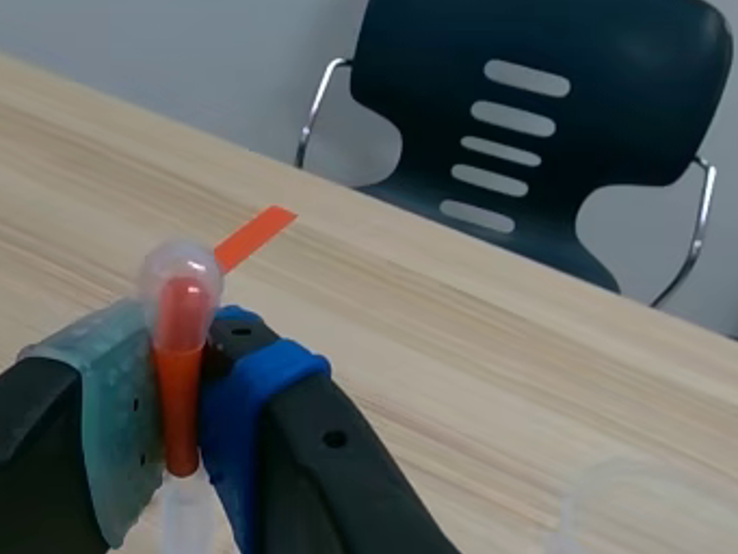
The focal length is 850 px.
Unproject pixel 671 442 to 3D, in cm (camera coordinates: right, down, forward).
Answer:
(15.5, 8.6, 45.5)

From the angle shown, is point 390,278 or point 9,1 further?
point 9,1

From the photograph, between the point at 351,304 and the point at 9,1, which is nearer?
the point at 351,304

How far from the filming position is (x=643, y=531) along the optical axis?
28.6cm

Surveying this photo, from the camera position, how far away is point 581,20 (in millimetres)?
1093

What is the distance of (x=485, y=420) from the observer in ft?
1.421

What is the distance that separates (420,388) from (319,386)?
34.9 centimetres

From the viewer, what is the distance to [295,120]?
1318 mm

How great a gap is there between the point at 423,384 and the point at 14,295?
218mm

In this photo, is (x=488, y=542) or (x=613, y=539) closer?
(x=613, y=539)

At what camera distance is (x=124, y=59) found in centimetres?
123.0

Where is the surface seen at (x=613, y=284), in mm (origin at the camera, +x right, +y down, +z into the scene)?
(326, 12, 1191)

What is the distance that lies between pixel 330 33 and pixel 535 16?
0.295m

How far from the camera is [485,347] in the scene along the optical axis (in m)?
0.488

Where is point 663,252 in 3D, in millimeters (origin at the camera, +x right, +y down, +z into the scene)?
(510, -42, 1558)

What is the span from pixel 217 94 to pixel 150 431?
3.995ft

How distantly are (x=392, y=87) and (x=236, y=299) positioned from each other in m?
0.745

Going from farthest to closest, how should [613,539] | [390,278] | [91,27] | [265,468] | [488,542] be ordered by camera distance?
[91,27] → [390,278] → [488,542] → [613,539] → [265,468]

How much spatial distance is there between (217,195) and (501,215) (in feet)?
2.513

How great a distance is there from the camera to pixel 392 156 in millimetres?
1334

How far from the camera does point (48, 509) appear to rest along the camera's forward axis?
86 millimetres

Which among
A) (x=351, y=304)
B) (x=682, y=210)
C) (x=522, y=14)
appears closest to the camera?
(x=351, y=304)

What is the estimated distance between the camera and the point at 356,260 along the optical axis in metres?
0.531
